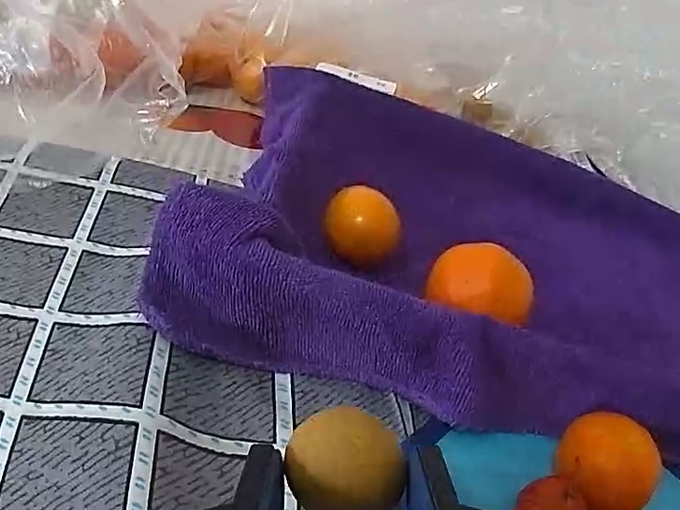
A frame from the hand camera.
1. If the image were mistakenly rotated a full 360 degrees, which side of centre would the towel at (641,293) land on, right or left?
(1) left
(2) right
(2)
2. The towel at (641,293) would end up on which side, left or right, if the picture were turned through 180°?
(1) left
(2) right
(1)
